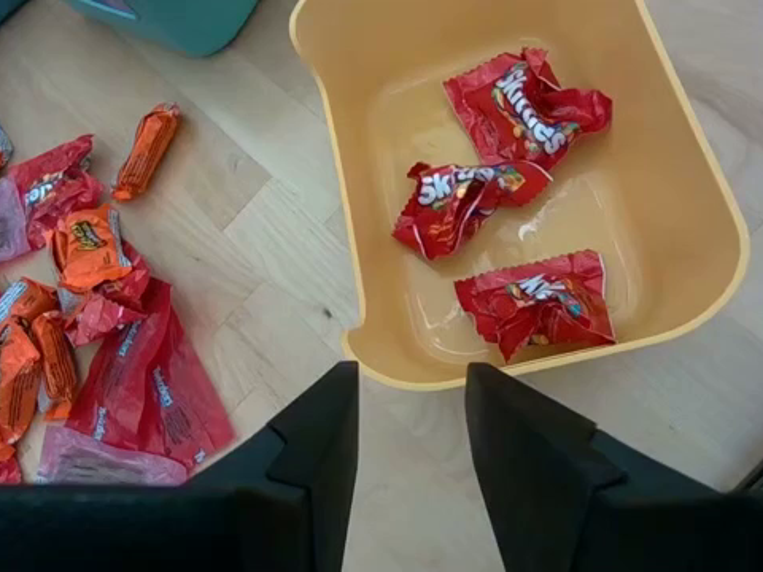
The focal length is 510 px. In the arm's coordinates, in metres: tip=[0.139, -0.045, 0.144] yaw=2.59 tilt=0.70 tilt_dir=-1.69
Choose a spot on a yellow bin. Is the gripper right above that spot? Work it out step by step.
Yellow bin: at (638, 200)
Spot straight below the gripper: (492, 405)
Error right in the image ≈ 0.073 m
Error up in the image ≈ 0.091 m
Image right, in the arm's axes = (cos(yaw), sin(yaw)) = (cos(2.59), sin(2.59)) = (-0.852, 0.524)
Image up, in the arm's axes = (-sin(yaw), cos(yaw)) = (-0.524, -0.852)
Move = error right * image right + error up * image up = 0.073 * (-0.852, 0.524) + 0.091 * (-0.524, -0.852) = (-0.110, -0.039) m
Goal = tip + move = (0.139, -0.045) + (-0.110, -0.039) = (0.029, -0.084) m
Distance to move = sqrt((-0.110)^2 + (-0.039)^2) = 0.117 m
Lined up (within 0.02 m)? 0.117 >= 0.02, so no
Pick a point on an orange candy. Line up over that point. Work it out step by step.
Orange candy: at (158, 127)
Spot straight below the gripper: (492, 405)
Error right in the image ≈ -0.205 m
Error up in the image ≈ 0.182 m
Image right, in the arm's axes = (cos(yaw), sin(yaw)) = (cos(2.59), sin(2.59)) = (-0.852, 0.524)
Image up, in the arm's axes = (-sin(yaw), cos(yaw)) = (-0.524, -0.852)
Move = error right * image right + error up * image up = -0.205 * (-0.852, 0.524) + 0.182 * (-0.524, -0.852) = (0.079, -0.262) m
Goal = tip + move = (0.139, -0.045) + (0.079, -0.262) = (0.218, -0.307) m
Distance to move = sqrt(0.079^2 + (-0.262)^2) = 0.274 m
Lined up before the move (within 0.02 m)? 0.274 >= 0.02, so no
